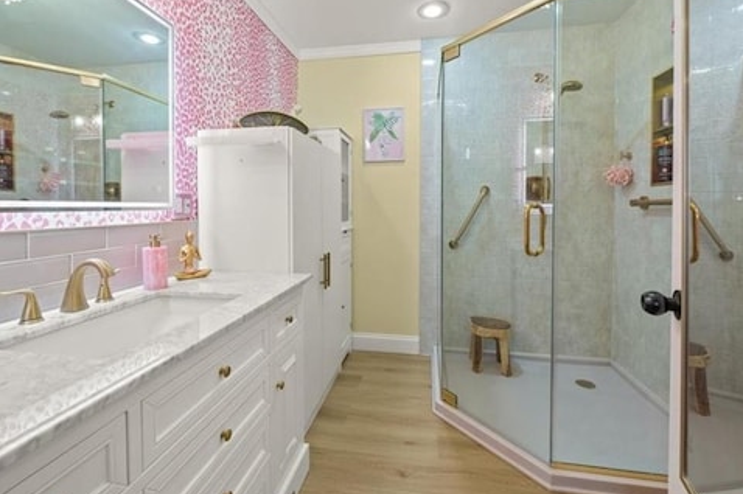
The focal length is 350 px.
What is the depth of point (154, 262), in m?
1.337
